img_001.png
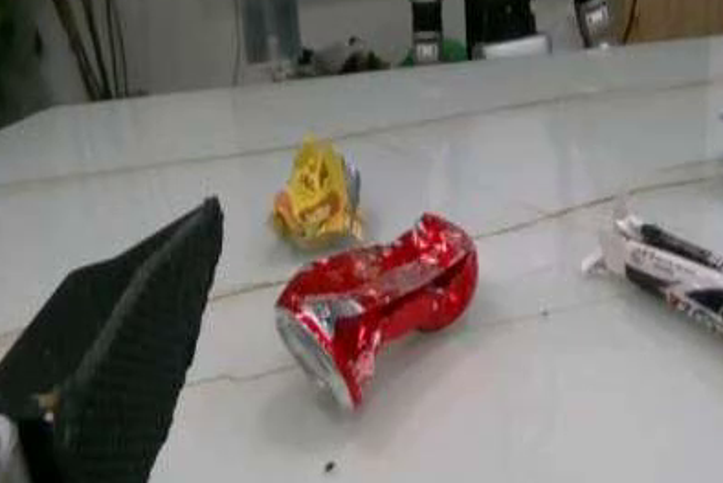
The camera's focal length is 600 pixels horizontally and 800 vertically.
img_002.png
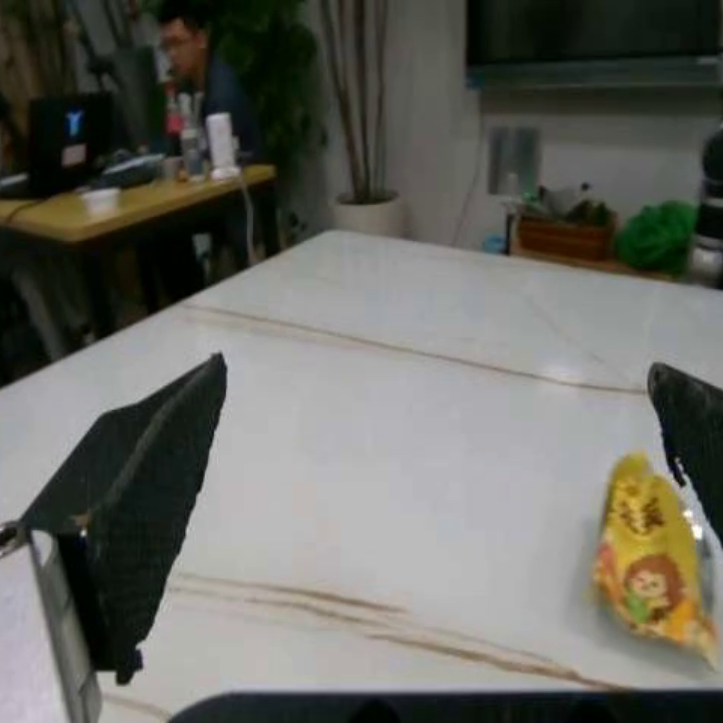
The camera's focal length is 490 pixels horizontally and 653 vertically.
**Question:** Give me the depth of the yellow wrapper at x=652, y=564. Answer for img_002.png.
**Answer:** 297 millimeters

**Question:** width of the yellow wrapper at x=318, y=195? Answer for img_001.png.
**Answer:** 64 millimeters

